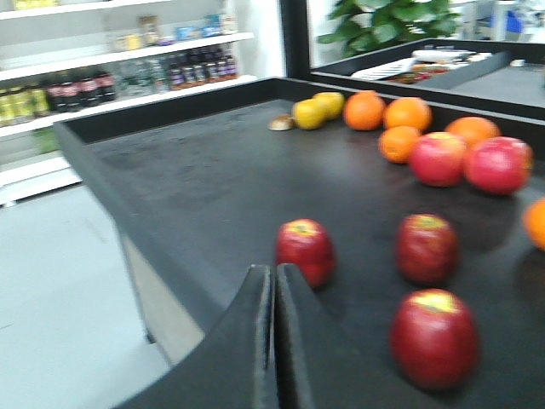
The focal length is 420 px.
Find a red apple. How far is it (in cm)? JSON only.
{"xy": [434, 336], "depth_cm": 35.5}
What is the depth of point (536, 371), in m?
0.393
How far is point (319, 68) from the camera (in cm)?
151.6
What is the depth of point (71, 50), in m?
2.783
